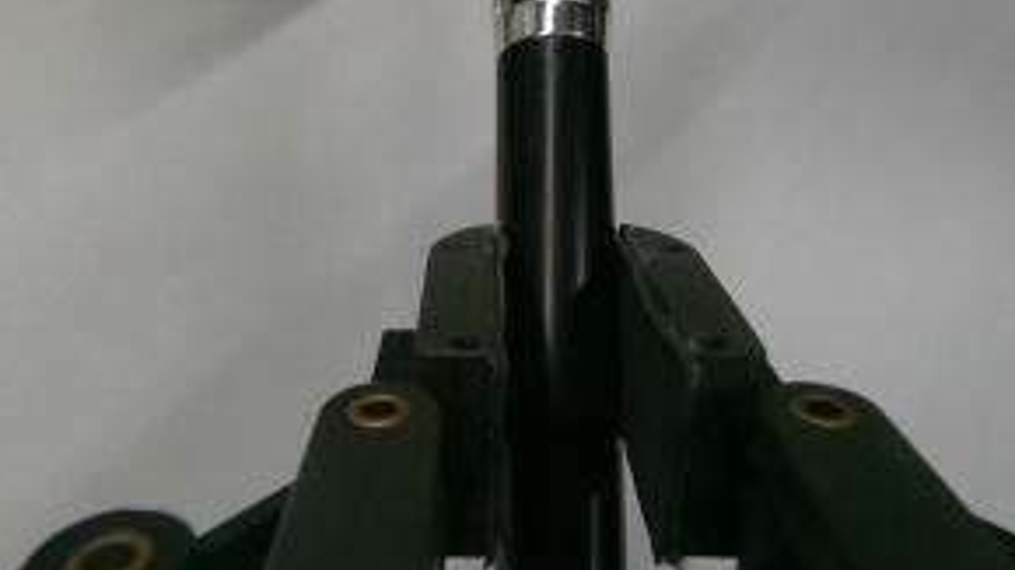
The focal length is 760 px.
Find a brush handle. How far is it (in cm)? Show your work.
Location: (554, 354)
Edge pixels: (505, 241), (614, 240)
Size in pixels = √((614 - 505)² + (241 - 240)²) = 109 px
Physical size ≈ 1.3 cm
Depth = focal length × physical size / size in pixels = 760 × 1.3 / 109 = 9.1 cm
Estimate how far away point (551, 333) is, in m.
0.088
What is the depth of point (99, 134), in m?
0.208
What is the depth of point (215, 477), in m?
0.155
